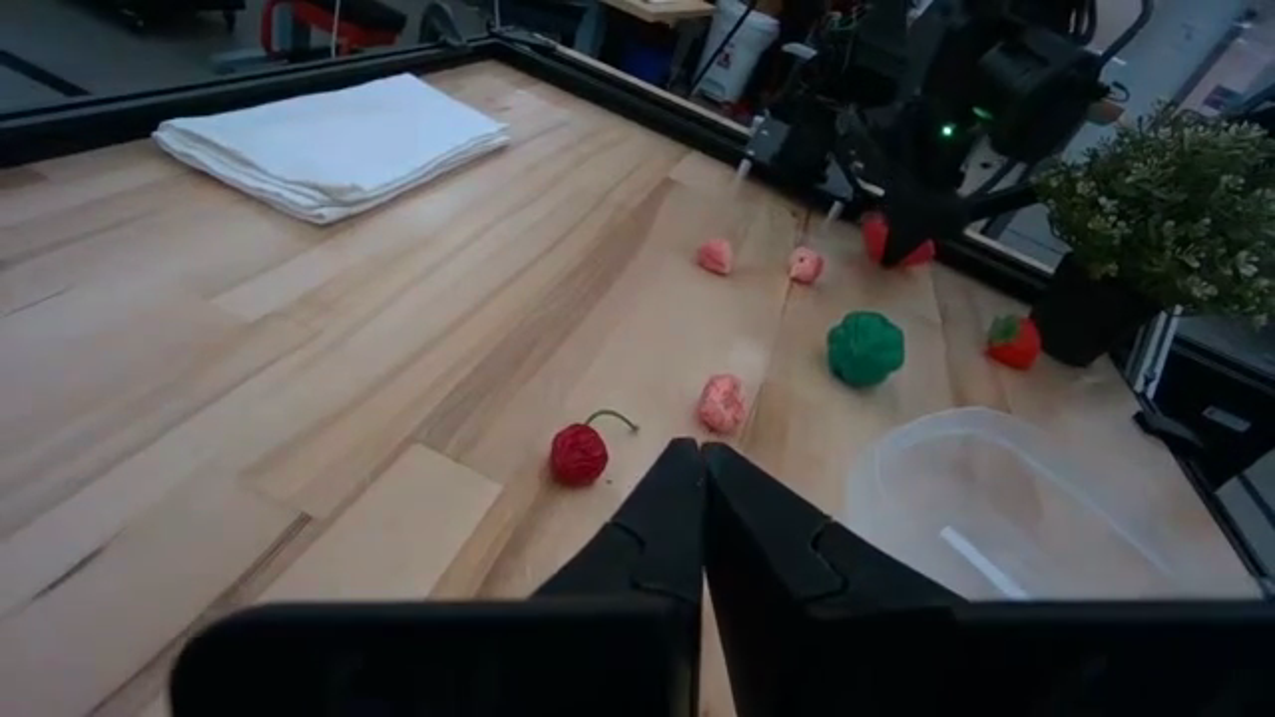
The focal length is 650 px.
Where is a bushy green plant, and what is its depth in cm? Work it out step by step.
Position in the image: (1162, 202)
Opposite edges: (1147, 295), (1175, 109)
Apparent size = sqrt((1175 - 1147)**2 + (295 - 109)**2) = 188 px
Physical size ~ 14.8 cm
Depth = focal length * physical size / apparent size = 650 * 14.8 / 188 = 51.2 cm
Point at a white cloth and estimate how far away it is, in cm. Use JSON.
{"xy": [325, 152], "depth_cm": 41.1}
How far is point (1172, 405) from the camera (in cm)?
69.8
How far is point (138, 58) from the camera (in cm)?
234.5
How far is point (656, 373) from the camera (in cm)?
36.8
